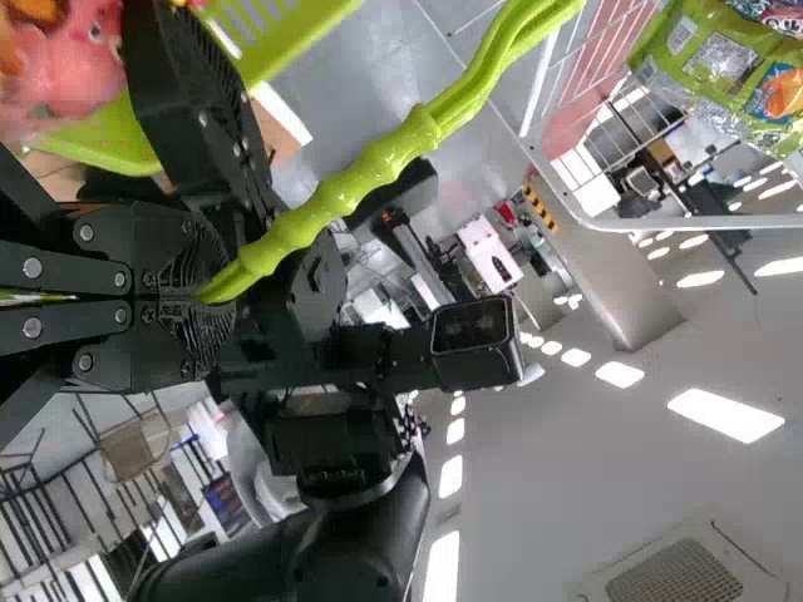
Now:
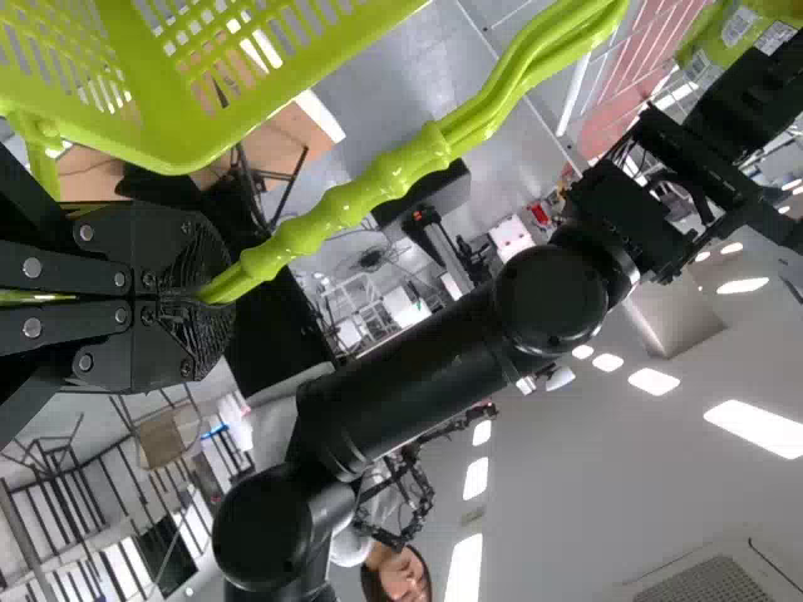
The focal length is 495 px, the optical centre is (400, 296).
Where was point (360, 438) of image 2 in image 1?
moved
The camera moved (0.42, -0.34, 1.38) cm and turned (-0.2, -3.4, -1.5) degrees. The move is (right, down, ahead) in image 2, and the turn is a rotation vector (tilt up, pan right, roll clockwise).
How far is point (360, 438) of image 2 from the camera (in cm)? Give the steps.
Same point in image 1: it moved, so can't triangulate
Estimated depth ≈ 34.9 cm
